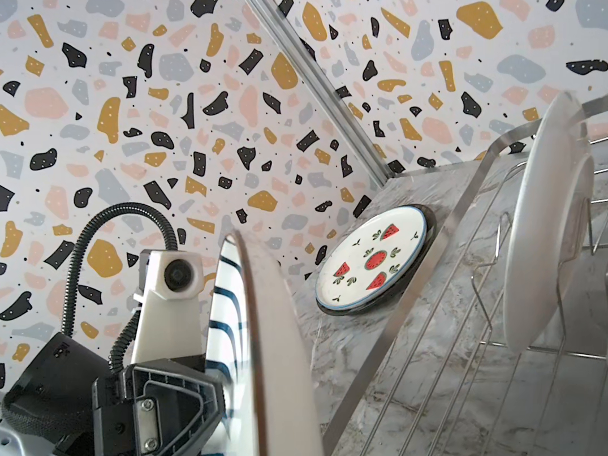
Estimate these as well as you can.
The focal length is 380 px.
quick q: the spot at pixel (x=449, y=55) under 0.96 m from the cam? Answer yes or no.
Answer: yes
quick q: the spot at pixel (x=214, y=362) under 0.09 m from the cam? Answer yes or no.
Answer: no
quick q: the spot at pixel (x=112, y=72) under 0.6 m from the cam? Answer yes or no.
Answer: no
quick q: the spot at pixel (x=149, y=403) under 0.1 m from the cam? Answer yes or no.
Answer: no
